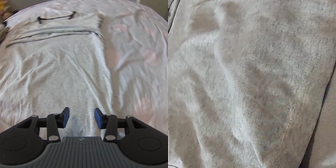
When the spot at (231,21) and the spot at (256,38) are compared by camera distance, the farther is the spot at (231,21).
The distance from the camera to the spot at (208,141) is 20.9 centimetres.
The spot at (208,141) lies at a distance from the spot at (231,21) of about 13.0 centimetres.
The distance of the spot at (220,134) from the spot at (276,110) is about 7.2 centimetres.
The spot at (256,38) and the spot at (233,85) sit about 4.8 centimetres from each other.
